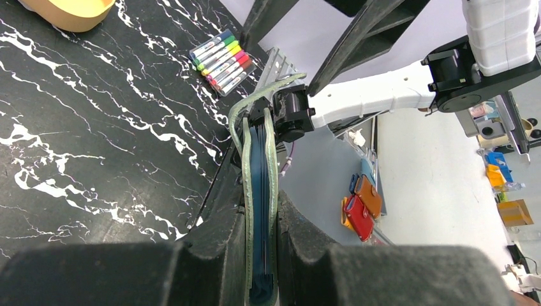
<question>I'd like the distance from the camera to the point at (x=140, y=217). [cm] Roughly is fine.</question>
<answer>about 37cm</answer>
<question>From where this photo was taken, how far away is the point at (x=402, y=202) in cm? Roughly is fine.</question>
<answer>about 242cm</answer>
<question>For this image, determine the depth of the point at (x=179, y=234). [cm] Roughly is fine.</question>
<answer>about 40cm</answer>
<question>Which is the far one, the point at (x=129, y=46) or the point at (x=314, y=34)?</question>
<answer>the point at (x=314, y=34)</answer>
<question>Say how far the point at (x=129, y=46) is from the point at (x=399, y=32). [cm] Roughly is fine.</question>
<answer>about 41cm</answer>
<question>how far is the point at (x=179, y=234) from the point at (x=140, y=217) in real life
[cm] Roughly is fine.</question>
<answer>about 6cm</answer>
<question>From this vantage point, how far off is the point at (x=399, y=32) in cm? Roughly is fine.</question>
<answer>about 17cm</answer>
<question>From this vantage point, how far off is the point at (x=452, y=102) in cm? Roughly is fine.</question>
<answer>about 42cm</answer>
